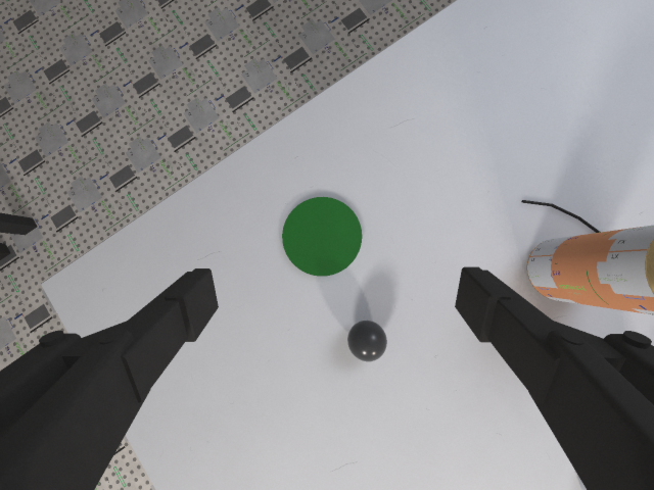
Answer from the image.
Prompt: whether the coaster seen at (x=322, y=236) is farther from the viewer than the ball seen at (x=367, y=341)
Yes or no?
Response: yes

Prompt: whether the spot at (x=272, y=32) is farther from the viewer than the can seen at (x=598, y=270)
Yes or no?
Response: yes

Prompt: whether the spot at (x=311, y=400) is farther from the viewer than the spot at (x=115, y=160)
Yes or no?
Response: no

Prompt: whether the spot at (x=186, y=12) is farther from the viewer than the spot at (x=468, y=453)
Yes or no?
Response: yes

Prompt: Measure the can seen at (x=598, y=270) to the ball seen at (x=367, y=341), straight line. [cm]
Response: About 19.2cm, straight-line.

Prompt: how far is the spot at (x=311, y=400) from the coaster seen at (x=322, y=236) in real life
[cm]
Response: I'd say 17.9cm.

